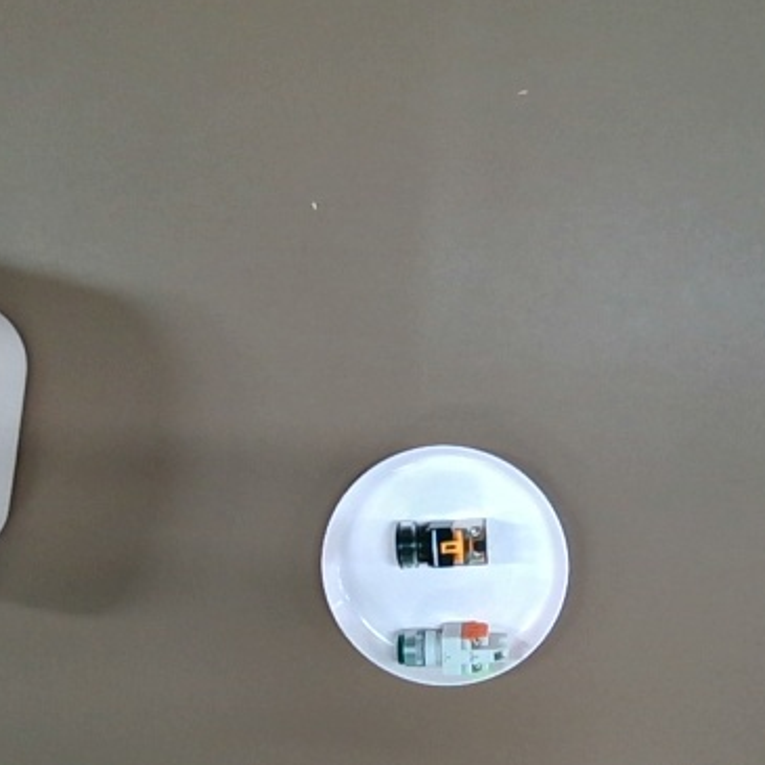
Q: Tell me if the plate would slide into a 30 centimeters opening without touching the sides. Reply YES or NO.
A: YES
